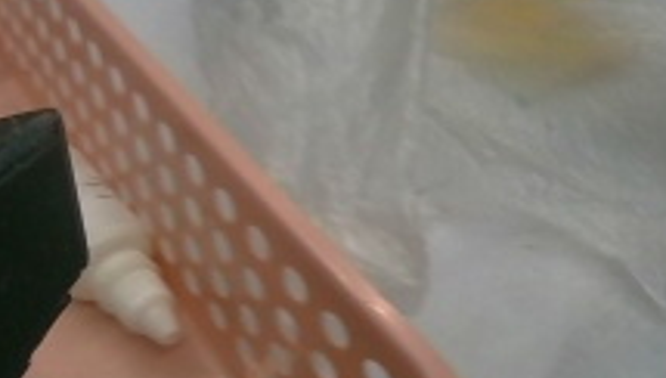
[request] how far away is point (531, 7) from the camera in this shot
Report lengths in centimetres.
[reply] 39.7 centimetres
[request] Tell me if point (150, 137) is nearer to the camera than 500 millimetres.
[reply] yes
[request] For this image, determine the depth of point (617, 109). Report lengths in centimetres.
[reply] 33.9 centimetres
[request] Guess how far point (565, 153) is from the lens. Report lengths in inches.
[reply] 12.2 inches
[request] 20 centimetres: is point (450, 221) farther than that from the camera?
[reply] yes
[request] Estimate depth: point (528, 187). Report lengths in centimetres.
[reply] 29.3 centimetres
